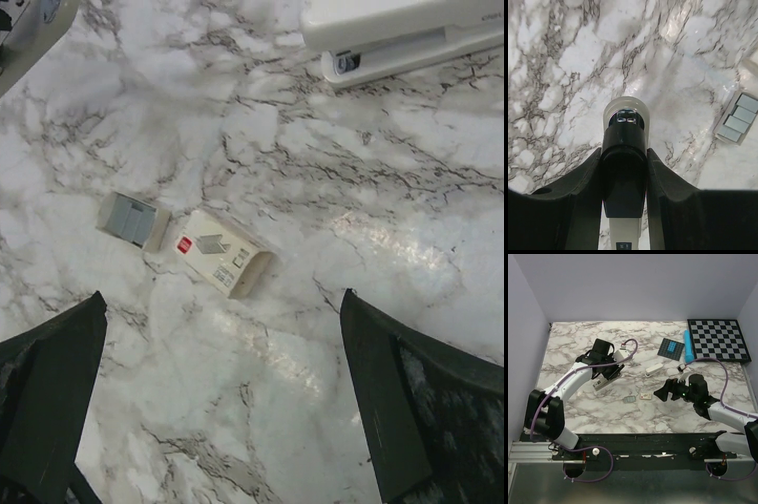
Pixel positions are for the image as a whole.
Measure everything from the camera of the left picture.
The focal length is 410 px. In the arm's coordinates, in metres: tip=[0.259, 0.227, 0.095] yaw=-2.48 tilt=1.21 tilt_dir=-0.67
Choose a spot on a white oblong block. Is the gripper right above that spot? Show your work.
White oblong block: pixel (415, 32)
Where the gripper would land: (307, 327)
Error right in the image ≈ 0.073 m
Error up in the image ≈ 0.122 m
Image right, in the arm's axes = (cos(yaw), sin(yaw)) = (cos(-2.48), sin(-2.48)) = (-0.789, -0.614)
Image up, in the arm's axes = (-sin(yaw), cos(yaw)) = (0.614, -0.789)
Move = error right × image right + error up × image up = 0.073 × (-0.789, -0.614) + 0.122 × (0.614, -0.789) = (0.017, -0.141) m
Target = tip + move = (0.259, 0.227) + (0.017, -0.141) = (0.276, 0.086) m
Distance to move = √(0.017² + (-0.141)²) = 0.142 m
Lined up (within 0.02 m)? 0.142 ≥ 0.02, so no
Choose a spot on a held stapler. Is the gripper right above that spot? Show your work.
Held stapler: pixel (0, 49)
Where the gripper would land: (307, 327)
Error right in the image ≈ -0.175 m
Error up in the image ≈ 0.191 m
Image right, in the arm's axes = (cos(yaw), sin(yaw)) = (cos(-2.48), sin(-2.48)) = (-0.789, -0.614)
Image up, in the arm's axes = (-sin(yaw), cos(yaw)) = (0.614, -0.789)
Move = error right × image right + error up × image up = -0.175 × (-0.789, -0.614) + 0.191 × (0.614, -0.789) = (0.255, -0.043) m
Target = tip + move = (0.259, 0.227) + (0.255, -0.043) = (0.514, 0.184) m
Distance to move = √(0.255² + (-0.043)²) = 0.259 m
Lined up (within 0.02 m)? 0.259 ≥ 0.02, so no
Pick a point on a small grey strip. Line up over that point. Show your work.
Small grey strip: pixel (133, 218)
Where the gripper would land: (307, 327)
Error right in the image ≈ -0.114 m
Error up in the image ≈ 0.078 m
Image right, in the arm's axes = (cos(yaw), sin(yaw)) = (cos(-2.48), sin(-2.48)) = (-0.789, -0.614)
Image up, in the arm's axes = (-sin(yaw), cos(yaw)) = (0.614, -0.789)
Move = error right × image right + error up × image up = -0.114 × (-0.789, -0.614) + 0.078 × (0.614, -0.789) = (0.138, 0.008) m
Target = tip + move = (0.259, 0.227) + (0.138, 0.008) = (0.397, 0.235) m
Distance to move = √(0.138² + 0.008²) = 0.138 m
Lined up before the move (within 0.02 m)? 0.138 ≥ 0.02, so no
